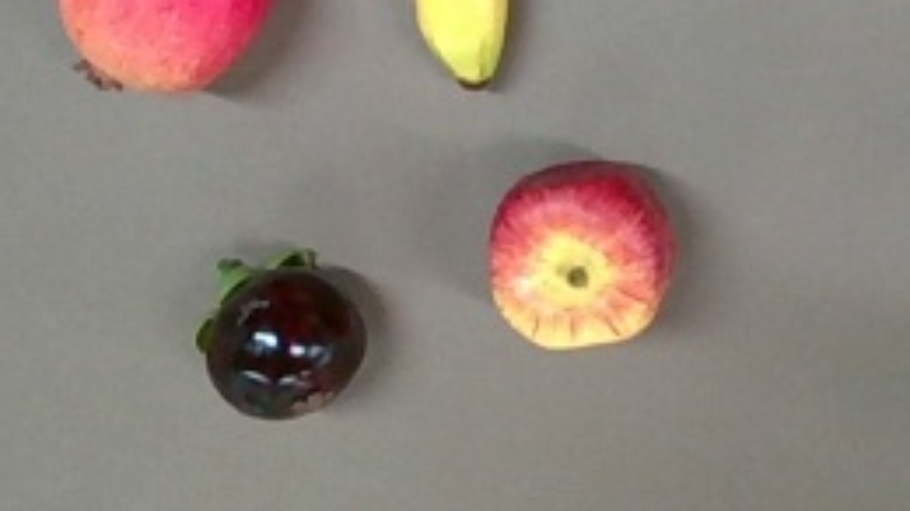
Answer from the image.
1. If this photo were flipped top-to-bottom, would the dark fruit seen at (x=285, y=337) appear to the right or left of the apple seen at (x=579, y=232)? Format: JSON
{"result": "left"}
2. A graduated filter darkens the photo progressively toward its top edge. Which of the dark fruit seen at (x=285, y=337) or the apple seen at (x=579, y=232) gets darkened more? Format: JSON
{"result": "the apple"}
